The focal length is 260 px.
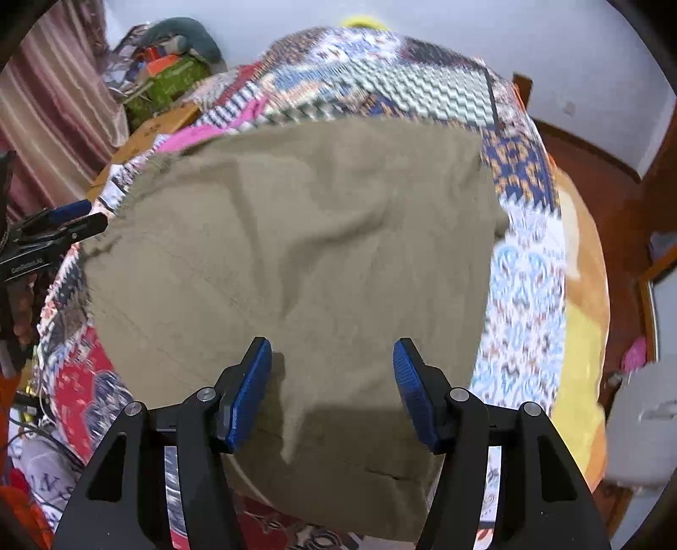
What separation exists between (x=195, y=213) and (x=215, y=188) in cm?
2.8

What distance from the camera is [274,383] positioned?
0.421 ft

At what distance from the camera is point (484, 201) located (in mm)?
184

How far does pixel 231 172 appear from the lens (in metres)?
0.196

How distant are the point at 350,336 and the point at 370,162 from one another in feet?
0.480

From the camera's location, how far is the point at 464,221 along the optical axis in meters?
0.178

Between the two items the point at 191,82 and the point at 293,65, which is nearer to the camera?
the point at 293,65

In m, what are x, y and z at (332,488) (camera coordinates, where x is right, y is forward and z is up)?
(0.001, 0.101, -0.103)

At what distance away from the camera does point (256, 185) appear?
190 millimetres

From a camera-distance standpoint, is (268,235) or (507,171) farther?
(507,171)

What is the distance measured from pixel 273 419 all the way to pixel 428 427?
8.4cm

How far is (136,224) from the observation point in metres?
0.193

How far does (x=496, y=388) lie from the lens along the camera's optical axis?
13.3 cm

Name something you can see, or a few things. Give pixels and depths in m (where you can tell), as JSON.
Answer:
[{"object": "pants", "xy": [296, 254], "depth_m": 0.157}, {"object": "yellow-orange blanket", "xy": [584, 339]}]

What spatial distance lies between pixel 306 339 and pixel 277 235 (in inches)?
2.73

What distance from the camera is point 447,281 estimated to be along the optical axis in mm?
167

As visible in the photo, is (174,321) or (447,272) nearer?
(174,321)

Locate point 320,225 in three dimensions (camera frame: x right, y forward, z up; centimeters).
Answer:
(-0.6, 17.0, 3.7)
